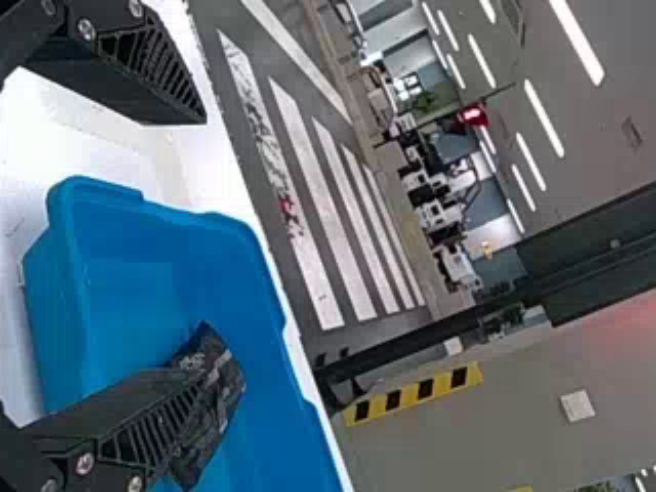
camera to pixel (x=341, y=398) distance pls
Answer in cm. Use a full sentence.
As far as I can tell, pixel (x=341, y=398) is 251 cm from the camera.
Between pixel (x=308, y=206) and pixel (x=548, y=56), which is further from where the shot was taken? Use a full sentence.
Between pixel (x=548, y=56) and pixel (x=308, y=206), the greater distance from the camera belongs to pixel (x=548, y=56).
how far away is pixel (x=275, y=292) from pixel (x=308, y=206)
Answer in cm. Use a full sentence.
As the crow flies, pixel (x=308, y=206) to pixel (x=275, y=292) is 299 cm.
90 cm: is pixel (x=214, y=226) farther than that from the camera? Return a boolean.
false
